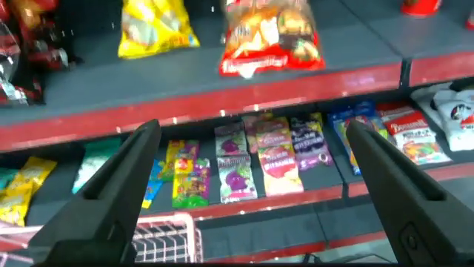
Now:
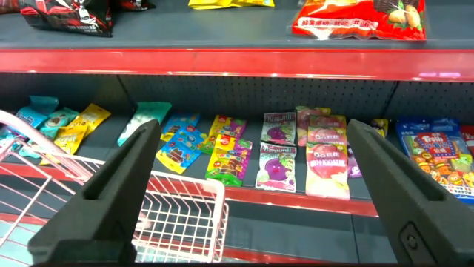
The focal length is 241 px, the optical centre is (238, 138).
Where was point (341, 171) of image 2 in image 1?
[292, 168]
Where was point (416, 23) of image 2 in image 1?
[315, 55]
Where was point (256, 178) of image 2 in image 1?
[220, 193]
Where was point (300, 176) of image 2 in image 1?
[258, 181]
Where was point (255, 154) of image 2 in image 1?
[214, 170]
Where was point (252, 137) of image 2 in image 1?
[208, 154]
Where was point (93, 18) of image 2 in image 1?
[21, 90]
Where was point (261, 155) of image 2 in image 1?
[220, 170]
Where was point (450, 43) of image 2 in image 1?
[342, 66]
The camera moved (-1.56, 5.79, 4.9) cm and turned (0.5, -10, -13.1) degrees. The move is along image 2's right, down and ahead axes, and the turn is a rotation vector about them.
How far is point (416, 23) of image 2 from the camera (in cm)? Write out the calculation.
In image 1: (315, 55)
Lens distortion: small
With the camera's turn undone = (315, 55) rotated by (-0.5, 10, 13.1) degrees = (383, 77)
Parallax in y = 77 - 23 = 54 px
Pixels from centre = 77 - 138 = -61 px
Depth = (focal length × move down - pixels from centre × move ahead) / parallax = (241 × 5.79 - (-61) × 4.9) / 54 = (1395.39 - (-298.9)) / 54 = 1694.29 / 54 = 31.4 cm
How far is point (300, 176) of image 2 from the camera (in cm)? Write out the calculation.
In image 1: (258, 181)
Lens distortion: small
With the camera's turn undone = (258, 181) rotated by (-0.5, 10, 13.1) degrees = (290, 193)
Parallax in y = 193 - 176 = 17 px
Pixels from centre = 193 - 138 = 55 px
Depth = (focal length × move down - pixels from centre × move ahead) / parallax = (241 × 5.79 - 55 × 4.9) / 17 = (1395.39 - 269.5) / 17 = 1125.89 / 17 = 66.2 cm
